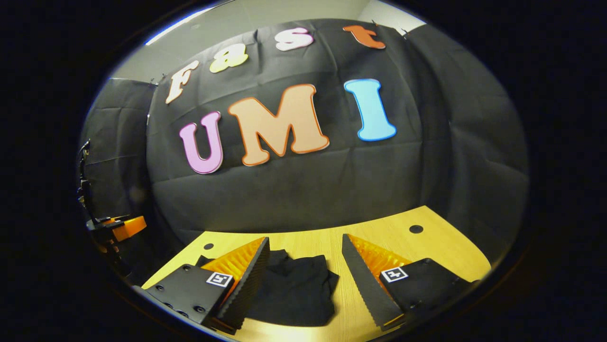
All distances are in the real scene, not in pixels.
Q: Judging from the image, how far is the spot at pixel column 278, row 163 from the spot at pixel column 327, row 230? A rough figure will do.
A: Approximately 0.36 metres.
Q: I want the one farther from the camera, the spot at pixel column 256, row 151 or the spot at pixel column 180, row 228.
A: The spot at pixel column 180, row 228.
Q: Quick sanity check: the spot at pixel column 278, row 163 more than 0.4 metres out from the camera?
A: Yep.
